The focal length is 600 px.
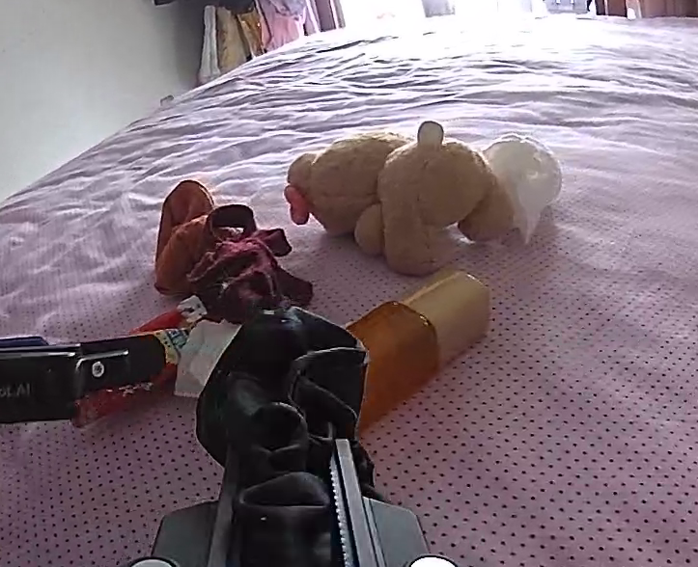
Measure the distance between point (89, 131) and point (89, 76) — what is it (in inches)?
7.40

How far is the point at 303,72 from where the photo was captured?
3.088 feet

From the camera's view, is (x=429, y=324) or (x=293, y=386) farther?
(x=429, y=324)

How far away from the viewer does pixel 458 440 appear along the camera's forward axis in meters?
0.210

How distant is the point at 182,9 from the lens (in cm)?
216.3

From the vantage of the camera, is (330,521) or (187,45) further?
(187,45)

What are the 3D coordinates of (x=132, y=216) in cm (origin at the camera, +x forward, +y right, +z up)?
(46.1, -17.6, 5.6)

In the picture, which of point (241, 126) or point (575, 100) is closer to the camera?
point (575, 100)

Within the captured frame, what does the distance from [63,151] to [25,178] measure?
7.04 inches

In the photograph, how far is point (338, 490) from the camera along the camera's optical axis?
9.6cm

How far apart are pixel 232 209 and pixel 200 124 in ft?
1.531

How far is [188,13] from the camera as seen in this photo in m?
2.203

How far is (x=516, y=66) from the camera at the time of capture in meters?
0.767

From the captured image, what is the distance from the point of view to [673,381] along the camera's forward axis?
215 mm

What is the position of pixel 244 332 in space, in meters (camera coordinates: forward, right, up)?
(0.134, -0.024, -0.011)

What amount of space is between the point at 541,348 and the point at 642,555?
108 millimetres

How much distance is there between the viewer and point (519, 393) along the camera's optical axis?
8.87 inches
